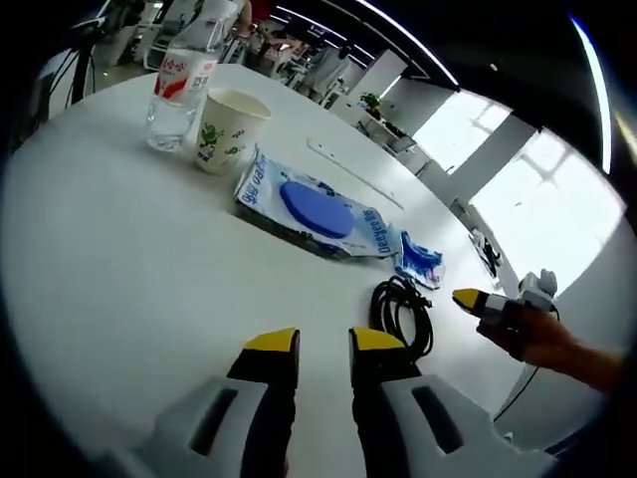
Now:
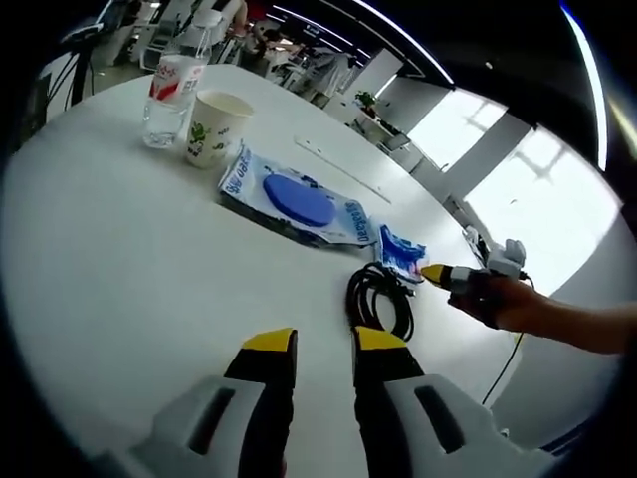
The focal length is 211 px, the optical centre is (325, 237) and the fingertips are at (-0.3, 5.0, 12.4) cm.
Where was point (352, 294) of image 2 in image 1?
[376, 307]
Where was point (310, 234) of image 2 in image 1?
[332, 247]
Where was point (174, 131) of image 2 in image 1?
[182, 133]
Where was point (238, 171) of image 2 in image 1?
[254, 178]
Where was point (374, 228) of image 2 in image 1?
[395, 238]
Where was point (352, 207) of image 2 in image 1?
[371, 216]
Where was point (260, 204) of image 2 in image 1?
[278, 215]
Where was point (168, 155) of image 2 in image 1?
[176, 159]
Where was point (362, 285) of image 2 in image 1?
[385, 298]
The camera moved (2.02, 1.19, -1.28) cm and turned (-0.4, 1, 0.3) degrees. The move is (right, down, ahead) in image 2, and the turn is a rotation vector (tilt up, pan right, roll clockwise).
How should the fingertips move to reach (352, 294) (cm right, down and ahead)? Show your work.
Match in image 1: (376, 307)
Lens distortion: too large to triangulate
Depth by eye ≈ 22.3 cm
Right of the camera ≈ 3.0 cm
Down from the camera ≈ 6.2 cm
Offset = (right, down, depth) - fingertips = (3.0, 6.2, 22.3) - (-0.3, 5.0, 12.4) = (3.3, 1.2, 9.9) cm
Between the fingers? no
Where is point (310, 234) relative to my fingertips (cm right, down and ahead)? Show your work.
Match in image 1: (332, 247)
Lens distortion: small
Without the rotation = (332, 247) rotated by (0.4, -1, -0.3) degrees = (328, 245)
Disparity in x = 328 - 310 = 18 px
Pixels from centre = 328 - 325 = 3 px
Depth = (focal length * move right - pixels from centre * move ahead) / disparity = (211 * 2.02 - 3 * (-1.28)) / 18 = (426.22 - (-3.84)) / 18 = 430.06 / 18 = 23.9 cm
Right of the camera = (x - centre x) * depth / focal length = (310 - 325) * 23.9 / 211 = -1.7 cm
Down from the camera = (y - centre y) * depth / focal length = (234 - 237) * 23.9 / 211 = -0.3 cm
Offset = (right, down, depth) - fingertips = (-1.7, -0.3, 23.9) - (-0.3, 5.0, 12.4) = (-1.4, -5.3, 11.5) cm
Between the fingers? no
